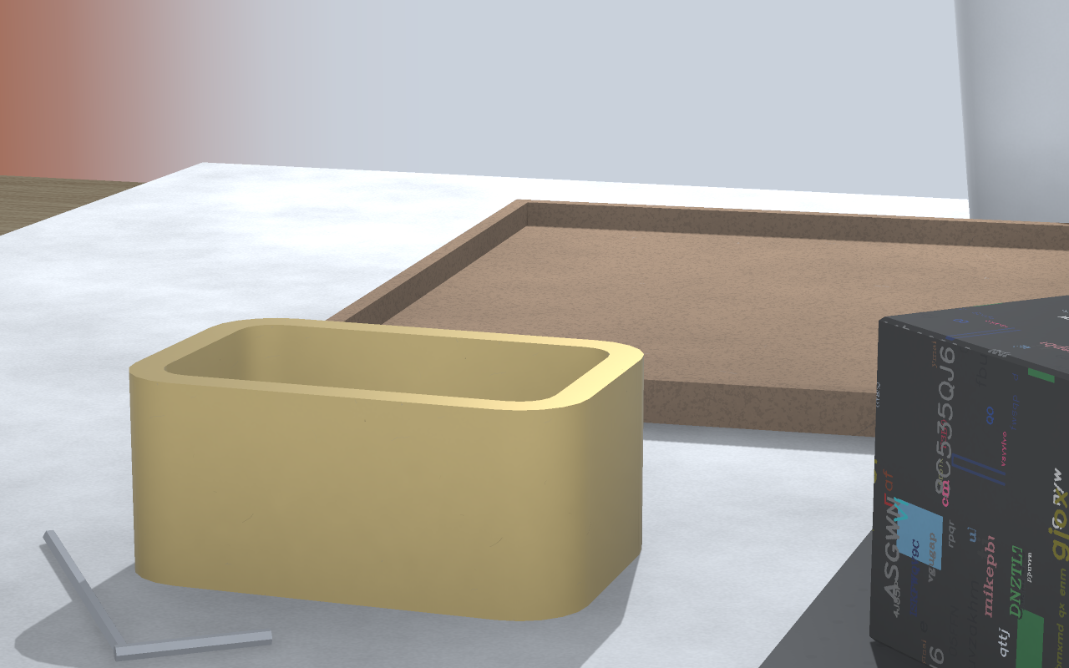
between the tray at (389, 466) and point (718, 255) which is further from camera Point (718, 255).
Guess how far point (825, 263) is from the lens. 0.863 m.
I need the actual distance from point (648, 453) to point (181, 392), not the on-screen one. 0.149 m.
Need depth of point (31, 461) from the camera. 0.643 m.
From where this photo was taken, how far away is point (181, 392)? 0.538 m.
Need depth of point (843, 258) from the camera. 0.871 m.
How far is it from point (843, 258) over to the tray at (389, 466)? 0.370 m.
